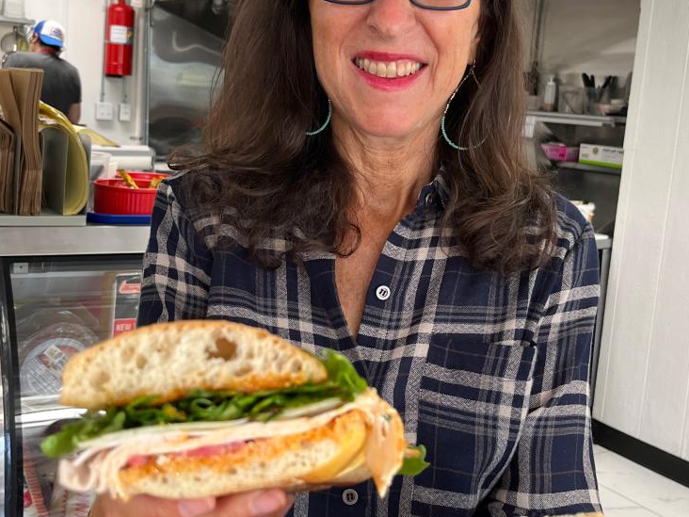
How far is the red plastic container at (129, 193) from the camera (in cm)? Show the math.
Endpoints: (94, 192), (156, 195)
Actual size: about 19.8 cm
Size in pixels = sqrt((156 - 94)^2 + (195 - 192)^2) = 62 px
Focal length: about 880 px
Distance from the camera = focal length * actual size / size in pixels = 880 * 19.8 / 62 = 281.0 cm
